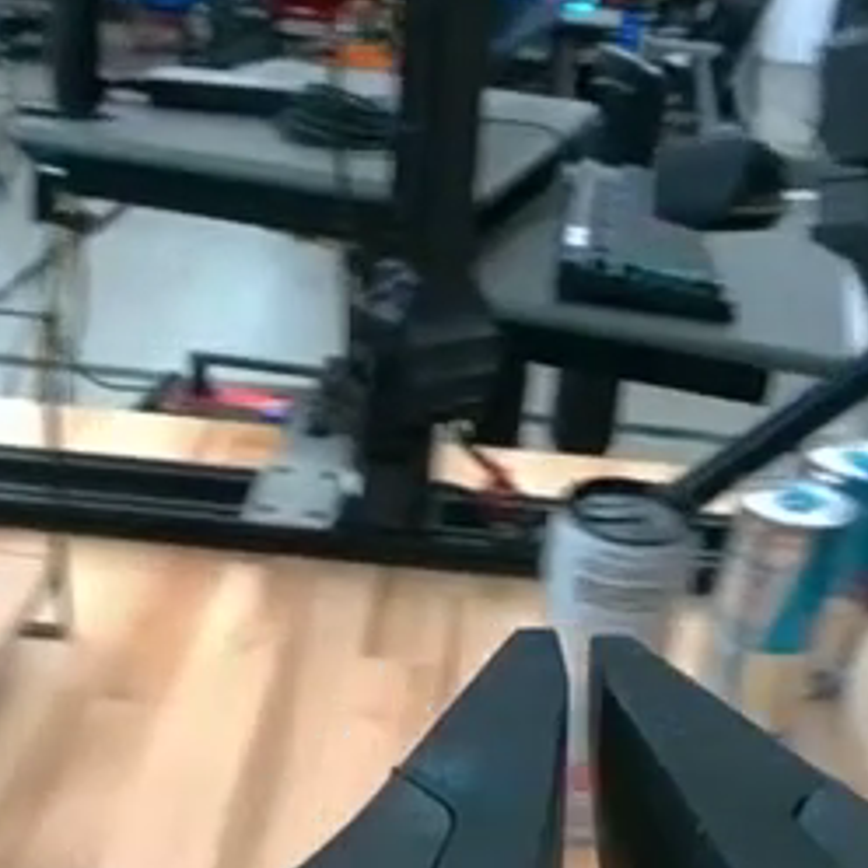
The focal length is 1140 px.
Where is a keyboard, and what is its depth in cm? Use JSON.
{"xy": [628, 257], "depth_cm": 101.1}
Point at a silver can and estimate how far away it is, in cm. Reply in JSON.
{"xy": [621, 537], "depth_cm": 44.0}
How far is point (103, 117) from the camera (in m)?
1.097
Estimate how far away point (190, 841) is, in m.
0.481
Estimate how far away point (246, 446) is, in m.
0.805
